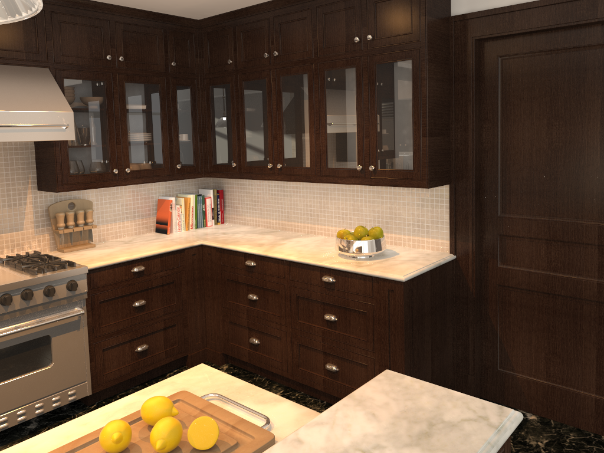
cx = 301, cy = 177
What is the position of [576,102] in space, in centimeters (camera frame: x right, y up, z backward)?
(146, 40, -277)

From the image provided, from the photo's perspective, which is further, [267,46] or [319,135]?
[267,46]

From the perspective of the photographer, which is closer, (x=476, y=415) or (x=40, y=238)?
(x=476, y=415)

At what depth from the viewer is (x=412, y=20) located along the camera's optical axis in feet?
9.59

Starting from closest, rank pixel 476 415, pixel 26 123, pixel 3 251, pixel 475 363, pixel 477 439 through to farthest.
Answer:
1. pixel 477 439
2. pixel 476 415
3. pixel 26 123
4. pixel 475 363
5. pixel 3 251

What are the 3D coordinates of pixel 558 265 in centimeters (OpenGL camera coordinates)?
(142, -49, -289)

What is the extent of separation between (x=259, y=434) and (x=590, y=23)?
2.52 meters

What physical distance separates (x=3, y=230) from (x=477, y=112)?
3.08m

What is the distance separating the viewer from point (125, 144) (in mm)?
3687

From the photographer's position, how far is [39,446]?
1299 mm

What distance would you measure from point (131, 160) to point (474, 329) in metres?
2.56

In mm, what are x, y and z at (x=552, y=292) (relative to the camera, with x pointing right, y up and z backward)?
(1402, -642, -2909)

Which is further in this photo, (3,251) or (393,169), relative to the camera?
(3,251)

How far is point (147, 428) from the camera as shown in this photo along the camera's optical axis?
52.2 inches

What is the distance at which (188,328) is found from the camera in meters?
3.78

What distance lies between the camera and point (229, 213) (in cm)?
455

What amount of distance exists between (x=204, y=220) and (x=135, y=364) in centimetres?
130

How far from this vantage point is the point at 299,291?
3241mm

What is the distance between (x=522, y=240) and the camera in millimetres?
3012

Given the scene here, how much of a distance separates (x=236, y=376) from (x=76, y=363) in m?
1.05

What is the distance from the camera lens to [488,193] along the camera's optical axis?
3102 millimetres

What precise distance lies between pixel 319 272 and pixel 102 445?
78.9 inches

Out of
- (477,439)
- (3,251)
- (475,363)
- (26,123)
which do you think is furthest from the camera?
(3,251)
